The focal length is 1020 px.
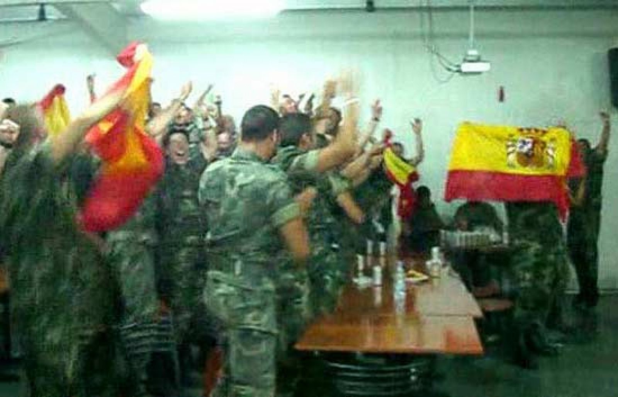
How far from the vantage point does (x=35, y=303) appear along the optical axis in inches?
146

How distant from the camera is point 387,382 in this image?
4027 millimetres

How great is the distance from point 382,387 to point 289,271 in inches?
39.6

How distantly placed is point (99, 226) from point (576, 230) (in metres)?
5.85

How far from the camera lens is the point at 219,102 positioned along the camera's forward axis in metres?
9.33

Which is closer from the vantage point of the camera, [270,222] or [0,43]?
[270,222]

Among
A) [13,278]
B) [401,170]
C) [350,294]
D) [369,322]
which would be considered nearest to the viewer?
[13,278]

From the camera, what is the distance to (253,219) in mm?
4102

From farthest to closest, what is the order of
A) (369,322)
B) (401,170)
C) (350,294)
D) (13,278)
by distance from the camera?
(401,170), (350,294), (369,322), (13,278)

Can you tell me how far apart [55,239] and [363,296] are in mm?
2339

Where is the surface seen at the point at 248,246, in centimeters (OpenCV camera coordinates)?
(-25, 19, 414)

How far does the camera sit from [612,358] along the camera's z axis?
24.3 ft

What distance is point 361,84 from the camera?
35.0 feet

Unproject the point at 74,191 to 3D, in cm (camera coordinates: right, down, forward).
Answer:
(-87, -3, 378)

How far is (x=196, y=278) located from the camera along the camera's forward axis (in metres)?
5.98

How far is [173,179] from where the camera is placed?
234 inches

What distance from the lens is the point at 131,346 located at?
5270 millimetres

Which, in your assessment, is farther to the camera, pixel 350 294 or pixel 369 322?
pixel 350 294

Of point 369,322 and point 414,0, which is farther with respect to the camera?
point 414,0

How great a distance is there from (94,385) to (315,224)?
2.09 metres

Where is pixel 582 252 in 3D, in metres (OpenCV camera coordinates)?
(2.48, 0.49, 9.27)

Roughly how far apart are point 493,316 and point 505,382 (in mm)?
1107

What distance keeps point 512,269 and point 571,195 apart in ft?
5.66
